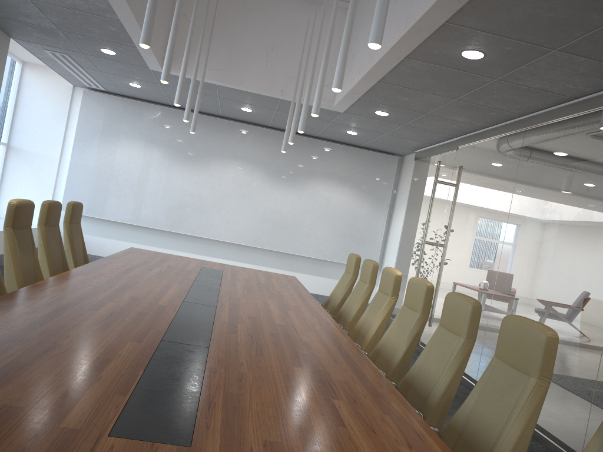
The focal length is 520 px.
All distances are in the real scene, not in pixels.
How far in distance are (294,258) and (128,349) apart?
8.68 meters

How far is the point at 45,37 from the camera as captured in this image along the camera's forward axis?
7.23 m

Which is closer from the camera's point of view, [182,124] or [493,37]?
[493,37]

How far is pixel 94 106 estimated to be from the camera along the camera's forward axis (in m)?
10.4

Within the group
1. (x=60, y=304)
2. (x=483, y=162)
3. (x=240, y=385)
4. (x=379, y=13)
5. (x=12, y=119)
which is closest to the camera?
(x=240, y=385)

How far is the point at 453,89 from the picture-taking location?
601 cm

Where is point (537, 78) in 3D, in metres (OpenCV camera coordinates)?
(2.32, -1.45, 5.13)

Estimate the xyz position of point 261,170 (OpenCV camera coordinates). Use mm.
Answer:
(-840, -1159, 10875)

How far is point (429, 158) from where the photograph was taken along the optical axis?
9.68 m

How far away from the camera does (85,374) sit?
84.6 inches

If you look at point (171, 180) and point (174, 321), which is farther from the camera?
point (171, 180)

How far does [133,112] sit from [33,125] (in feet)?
6.51

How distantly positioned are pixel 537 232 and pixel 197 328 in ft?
13.8

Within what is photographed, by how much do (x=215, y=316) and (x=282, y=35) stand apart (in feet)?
17.9

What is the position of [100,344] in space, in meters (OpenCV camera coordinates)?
(-1.00, 0.59, 2.59)

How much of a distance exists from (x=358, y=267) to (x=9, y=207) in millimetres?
3859

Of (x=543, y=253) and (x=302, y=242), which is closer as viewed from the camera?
(x=543, y=253)

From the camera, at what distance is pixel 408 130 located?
8.69 meters

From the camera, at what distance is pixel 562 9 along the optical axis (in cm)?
369

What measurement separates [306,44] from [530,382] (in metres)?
6.51

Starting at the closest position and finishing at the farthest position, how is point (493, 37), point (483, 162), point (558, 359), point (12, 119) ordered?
point (493, 37), point (558, 359), point (483, 162), point (12, 119)

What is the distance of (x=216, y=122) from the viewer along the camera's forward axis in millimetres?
10731

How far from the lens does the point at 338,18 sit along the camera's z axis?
7969 millimetres
